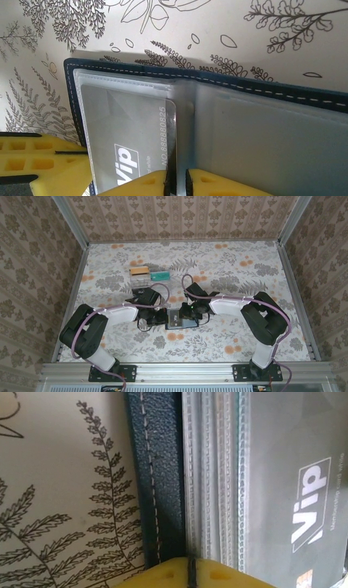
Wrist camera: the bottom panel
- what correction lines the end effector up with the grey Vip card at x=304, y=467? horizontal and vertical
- Right 3.3 cm; up 3.0 cm.
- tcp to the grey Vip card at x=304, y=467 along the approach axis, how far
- 1.2 cm.
